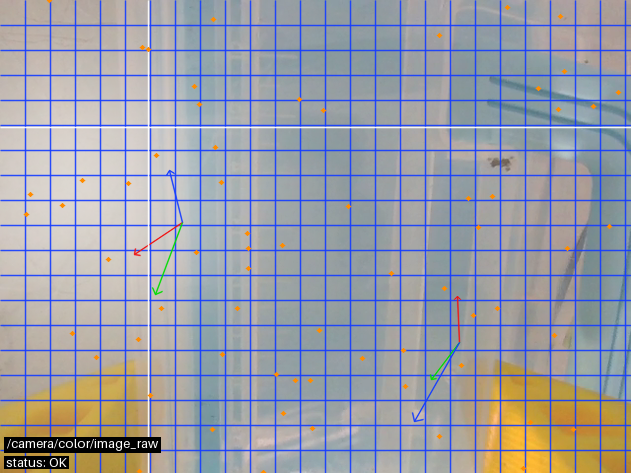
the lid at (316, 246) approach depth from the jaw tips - 12.3 centimeters.
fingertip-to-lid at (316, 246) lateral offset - 0.3 centimeters to the right.
